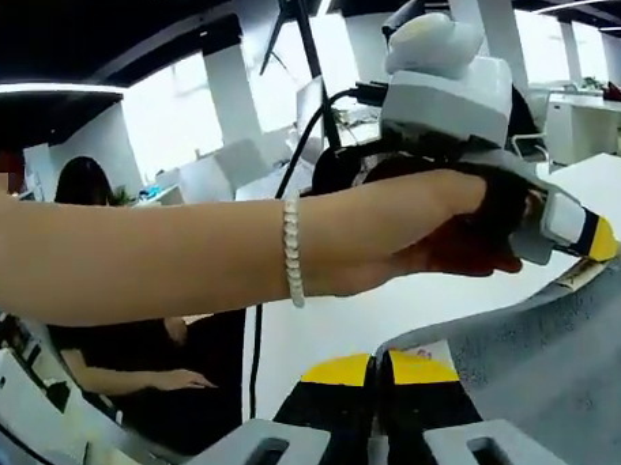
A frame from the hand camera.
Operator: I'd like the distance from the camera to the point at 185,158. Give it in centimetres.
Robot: approximately 438.0 centimetres
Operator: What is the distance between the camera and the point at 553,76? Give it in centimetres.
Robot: approximately 316.8 centimetres
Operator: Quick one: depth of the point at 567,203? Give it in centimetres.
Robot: approximately 9.5 centimetres
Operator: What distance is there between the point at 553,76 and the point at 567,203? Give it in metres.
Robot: approximately 5.808 metres
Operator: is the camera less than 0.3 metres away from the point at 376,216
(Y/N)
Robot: Y
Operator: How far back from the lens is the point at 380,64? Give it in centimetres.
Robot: approximately 407.7 centimetres
